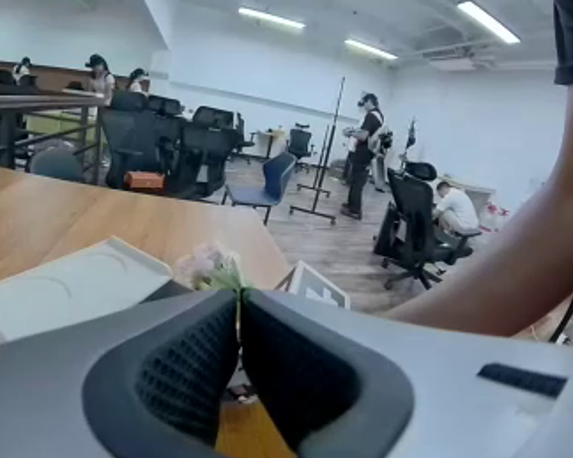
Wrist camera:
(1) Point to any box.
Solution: [71, 285]
